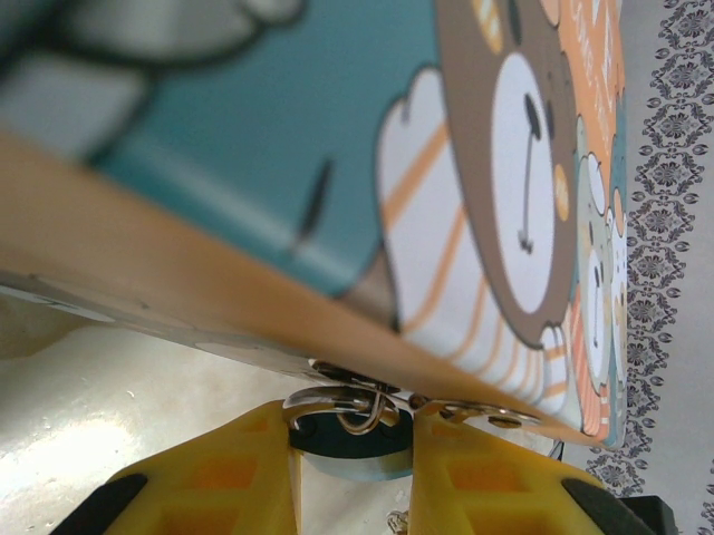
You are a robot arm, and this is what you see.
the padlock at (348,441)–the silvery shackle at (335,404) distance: 1.0 centimetres
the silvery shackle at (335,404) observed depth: 8.2 centimetres
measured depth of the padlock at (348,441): 8.6 centimetres
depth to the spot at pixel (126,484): 6.2 centimetres
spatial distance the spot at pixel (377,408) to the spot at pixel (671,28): 68.8 centimetres
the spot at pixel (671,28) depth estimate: 54.1 centimetres
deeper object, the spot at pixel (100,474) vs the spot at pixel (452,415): The spot at pixel (100,474)
